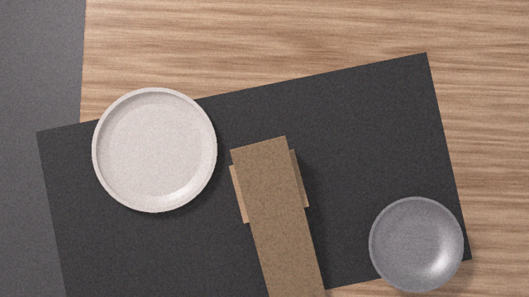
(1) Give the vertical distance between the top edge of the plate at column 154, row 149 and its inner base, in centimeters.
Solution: 0.8 cm.
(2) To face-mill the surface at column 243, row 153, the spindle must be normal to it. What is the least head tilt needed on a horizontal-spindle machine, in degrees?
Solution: 78 deg.
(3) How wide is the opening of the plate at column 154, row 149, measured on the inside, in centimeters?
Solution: 12.2 cm.
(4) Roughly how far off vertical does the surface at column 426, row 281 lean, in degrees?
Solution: 41 deg.
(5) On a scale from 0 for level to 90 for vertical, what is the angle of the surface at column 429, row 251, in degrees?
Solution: 0 deg.
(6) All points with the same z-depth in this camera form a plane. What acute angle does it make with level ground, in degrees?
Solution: 3 deg.
